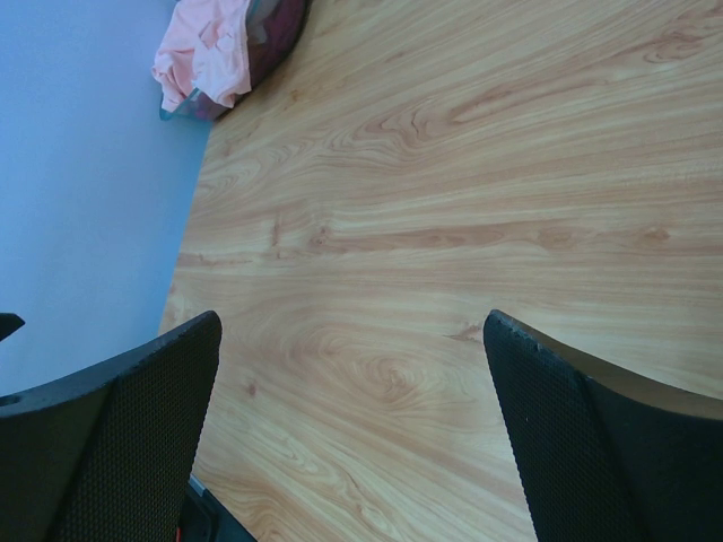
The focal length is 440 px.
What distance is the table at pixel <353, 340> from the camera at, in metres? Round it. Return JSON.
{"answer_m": 0.34}
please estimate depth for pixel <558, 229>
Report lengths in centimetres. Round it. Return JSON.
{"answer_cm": 24}
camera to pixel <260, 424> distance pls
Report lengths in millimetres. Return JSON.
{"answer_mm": 414}
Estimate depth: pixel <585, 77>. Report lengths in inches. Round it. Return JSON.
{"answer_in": 10}
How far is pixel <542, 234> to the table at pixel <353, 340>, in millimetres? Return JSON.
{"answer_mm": 164}
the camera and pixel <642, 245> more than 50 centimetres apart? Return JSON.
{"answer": false}
